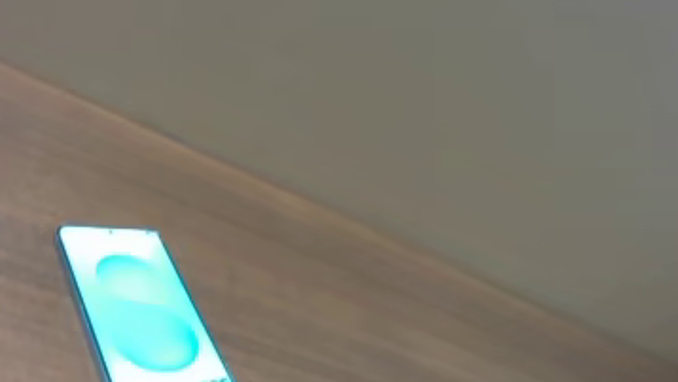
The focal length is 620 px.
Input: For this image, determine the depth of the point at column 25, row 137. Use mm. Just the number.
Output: 451
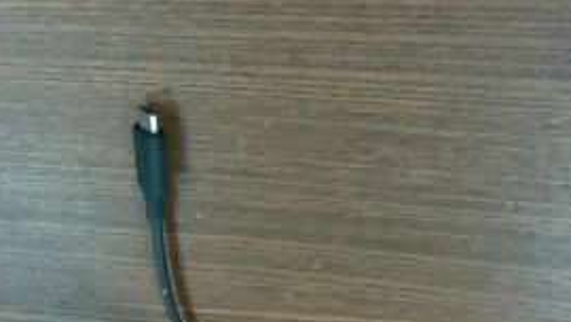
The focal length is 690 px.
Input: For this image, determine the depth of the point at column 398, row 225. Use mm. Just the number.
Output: 229
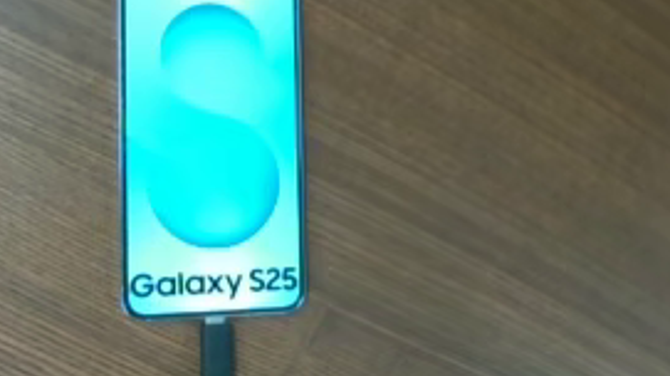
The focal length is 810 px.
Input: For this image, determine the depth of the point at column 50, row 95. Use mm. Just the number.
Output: 303
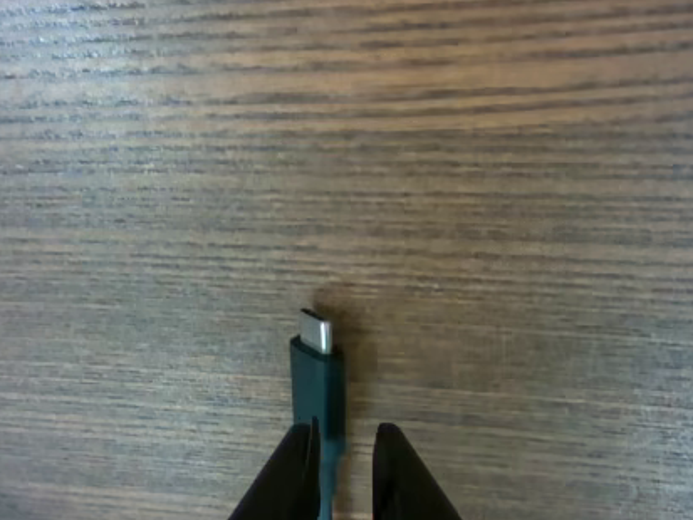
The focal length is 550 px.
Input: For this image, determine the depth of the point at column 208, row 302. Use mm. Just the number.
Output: 110
